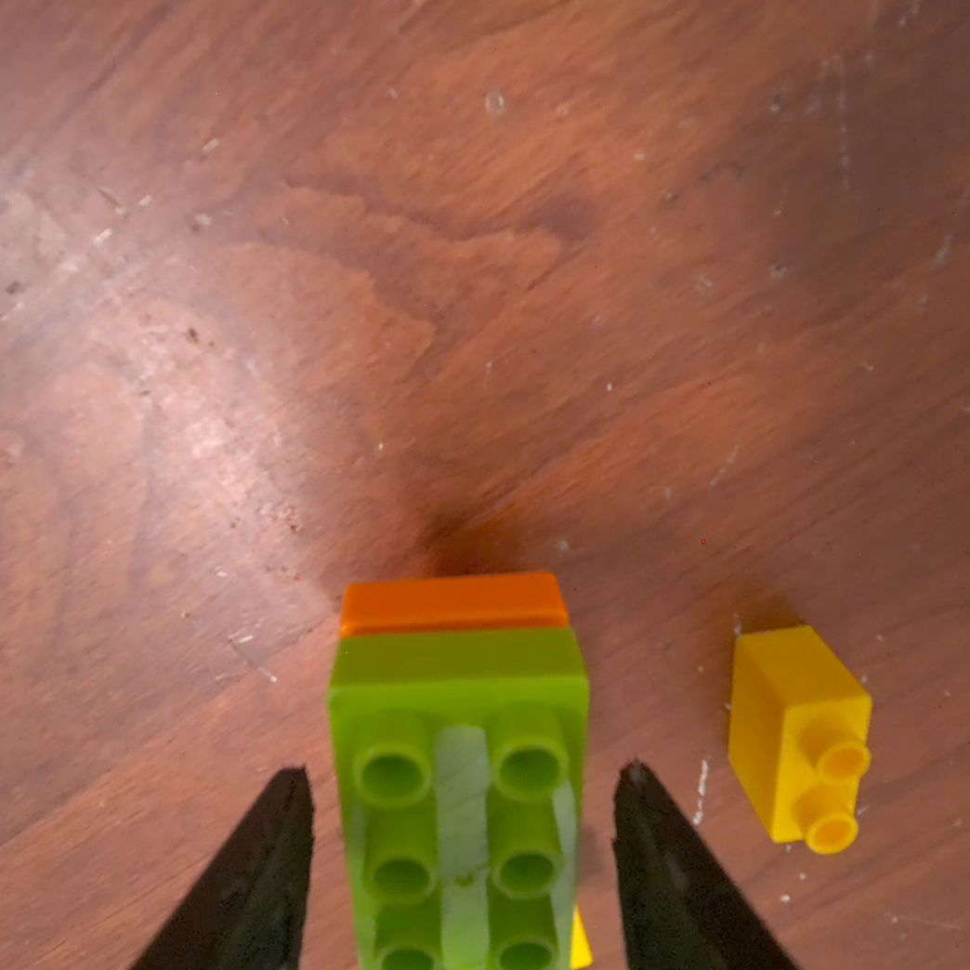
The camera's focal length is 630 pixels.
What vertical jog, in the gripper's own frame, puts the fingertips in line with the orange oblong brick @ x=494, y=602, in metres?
0.030 metres up
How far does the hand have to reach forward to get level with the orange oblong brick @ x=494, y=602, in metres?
about 0.008 metres
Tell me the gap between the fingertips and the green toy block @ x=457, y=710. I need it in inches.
about 1.1 inches
